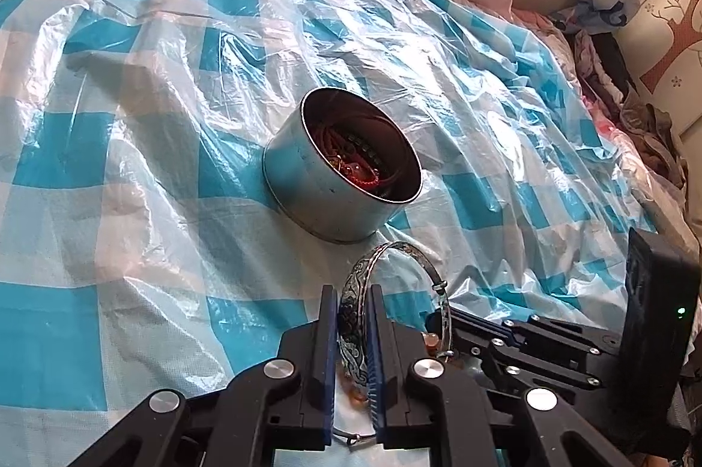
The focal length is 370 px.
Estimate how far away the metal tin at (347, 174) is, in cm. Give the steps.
Physical size ≈ 8.5 cm
Edges: (284, 123), (395, 212)
Size in the image = sqrt((395 - 284)^2 + (212 - 123)^2) = 142 px
Distance = focal length * physical size / size in the image = 370 * 8.5 / 142 = 22.1 cm
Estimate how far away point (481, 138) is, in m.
0.373
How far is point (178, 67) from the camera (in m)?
0.225
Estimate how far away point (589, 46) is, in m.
1.140
